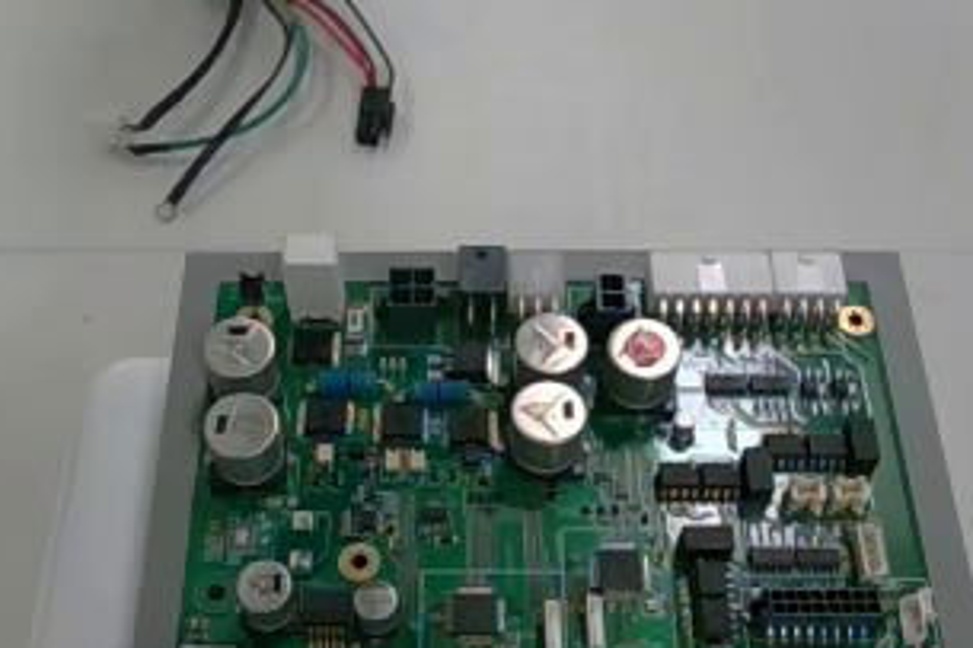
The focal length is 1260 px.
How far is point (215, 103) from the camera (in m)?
0.571
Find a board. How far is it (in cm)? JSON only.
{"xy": [741, 585], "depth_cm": 28.9}
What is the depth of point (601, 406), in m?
0.313
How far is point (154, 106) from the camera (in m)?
0.566
